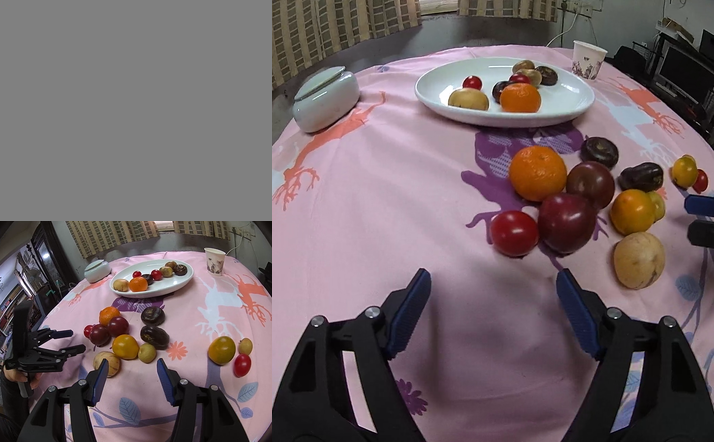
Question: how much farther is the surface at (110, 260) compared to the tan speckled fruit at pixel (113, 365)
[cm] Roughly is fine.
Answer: 90cm.

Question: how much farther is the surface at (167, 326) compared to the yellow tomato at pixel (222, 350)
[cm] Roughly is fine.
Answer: 8cm.

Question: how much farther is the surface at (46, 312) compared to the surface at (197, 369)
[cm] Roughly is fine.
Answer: 139cm.

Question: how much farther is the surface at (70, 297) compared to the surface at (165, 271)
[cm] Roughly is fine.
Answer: 17cm.

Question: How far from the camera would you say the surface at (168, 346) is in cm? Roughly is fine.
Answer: 17cm.

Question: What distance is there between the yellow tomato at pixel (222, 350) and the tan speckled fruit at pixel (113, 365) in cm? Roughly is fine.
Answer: 15cm.

